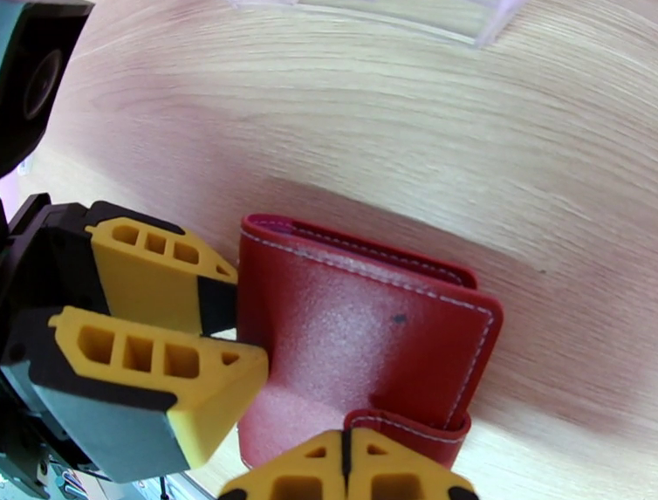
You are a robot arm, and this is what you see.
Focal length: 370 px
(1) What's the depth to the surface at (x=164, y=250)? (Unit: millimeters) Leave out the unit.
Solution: 121
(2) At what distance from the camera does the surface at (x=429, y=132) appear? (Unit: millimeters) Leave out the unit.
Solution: 88
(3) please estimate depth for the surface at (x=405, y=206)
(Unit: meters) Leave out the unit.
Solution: 0.096
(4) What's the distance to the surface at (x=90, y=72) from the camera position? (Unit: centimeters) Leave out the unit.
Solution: 18.5
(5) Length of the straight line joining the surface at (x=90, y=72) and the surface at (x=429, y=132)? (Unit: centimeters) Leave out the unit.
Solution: 23.3
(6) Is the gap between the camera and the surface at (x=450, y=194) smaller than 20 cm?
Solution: yes
